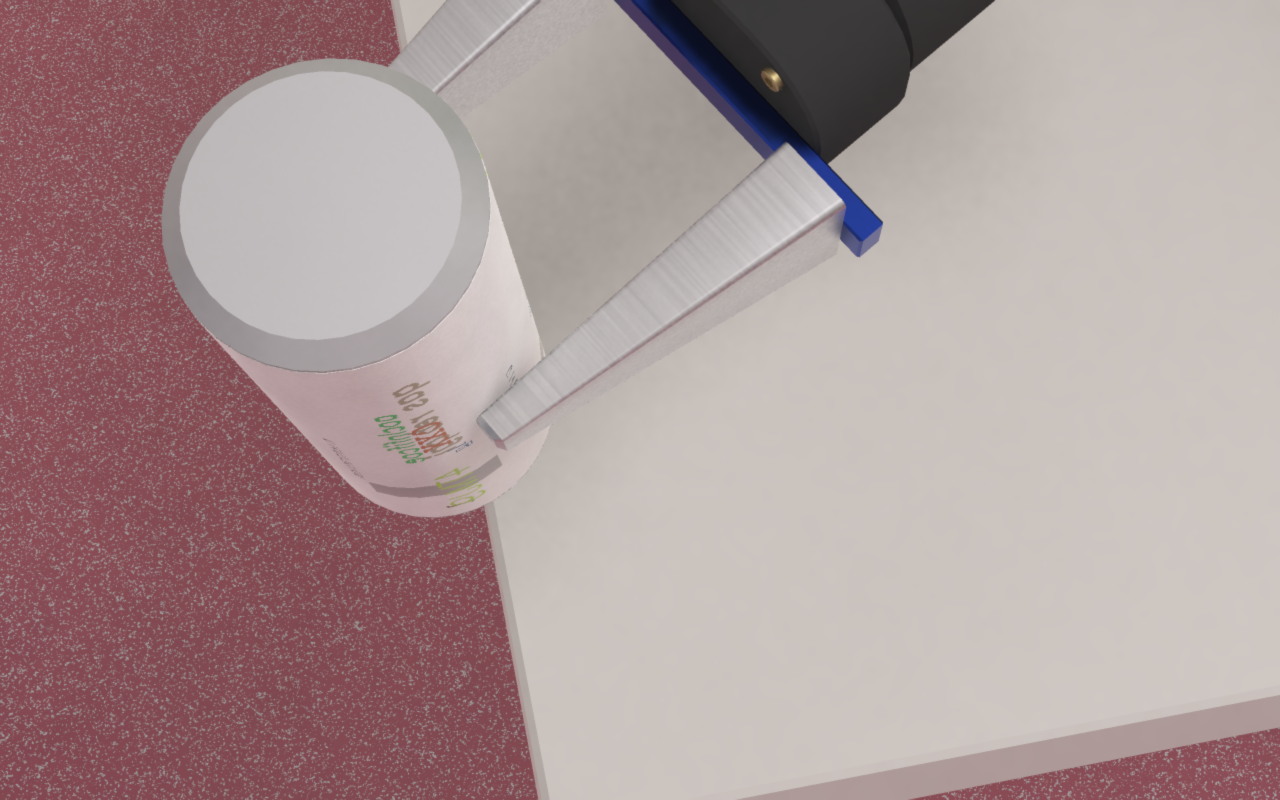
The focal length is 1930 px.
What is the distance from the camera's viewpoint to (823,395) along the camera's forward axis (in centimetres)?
57.7

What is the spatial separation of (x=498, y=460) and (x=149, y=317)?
1228mm

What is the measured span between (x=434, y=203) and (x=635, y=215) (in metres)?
0.312

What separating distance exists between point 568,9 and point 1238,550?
0.277 metres

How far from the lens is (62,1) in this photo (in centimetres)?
175.5

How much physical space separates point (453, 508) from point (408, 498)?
16mm

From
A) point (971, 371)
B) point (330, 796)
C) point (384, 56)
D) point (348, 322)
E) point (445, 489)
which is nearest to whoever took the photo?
point (348, 322)

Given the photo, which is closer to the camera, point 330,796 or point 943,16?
point 943,16

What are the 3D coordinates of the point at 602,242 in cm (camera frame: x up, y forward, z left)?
(5.0, 60.7, 1.2)

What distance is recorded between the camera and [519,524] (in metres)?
0.552

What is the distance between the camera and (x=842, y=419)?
1.878 feet

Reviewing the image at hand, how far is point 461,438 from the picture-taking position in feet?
1.201

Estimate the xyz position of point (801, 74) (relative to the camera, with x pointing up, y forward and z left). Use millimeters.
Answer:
(60, 356, -30)

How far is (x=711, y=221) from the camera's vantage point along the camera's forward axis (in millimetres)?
359

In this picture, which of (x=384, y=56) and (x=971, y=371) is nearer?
(x=971, y=371)

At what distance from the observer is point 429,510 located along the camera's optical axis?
0.416 meters

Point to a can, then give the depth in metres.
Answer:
(358, 276), 0.302 metres

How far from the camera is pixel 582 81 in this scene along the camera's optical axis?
2.112 ft
